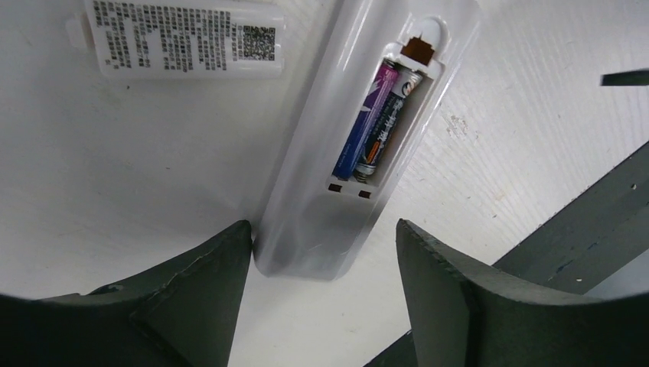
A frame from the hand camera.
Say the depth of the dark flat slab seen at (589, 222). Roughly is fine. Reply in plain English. It's roughly 9 inches from the lens.
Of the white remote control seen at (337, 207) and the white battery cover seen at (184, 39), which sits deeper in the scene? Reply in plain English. The white remote control is the more distant one.
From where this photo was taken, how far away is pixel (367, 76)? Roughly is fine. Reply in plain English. Roughly 4 inches.
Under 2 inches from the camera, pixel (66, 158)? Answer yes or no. no
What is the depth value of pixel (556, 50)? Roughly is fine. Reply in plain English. Maybe 6 inches.
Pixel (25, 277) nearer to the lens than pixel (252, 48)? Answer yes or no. no
